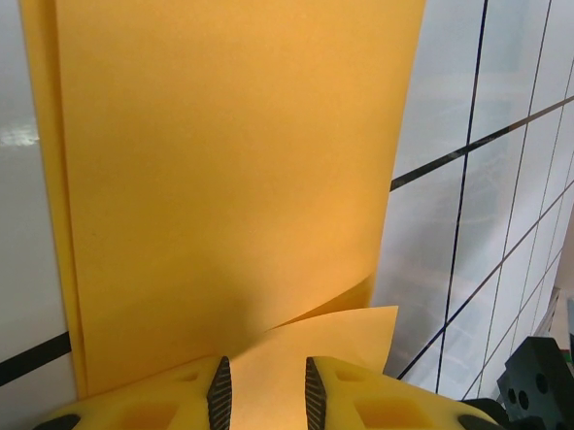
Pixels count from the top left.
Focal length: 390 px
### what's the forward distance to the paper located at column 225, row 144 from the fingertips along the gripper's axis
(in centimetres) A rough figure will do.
1

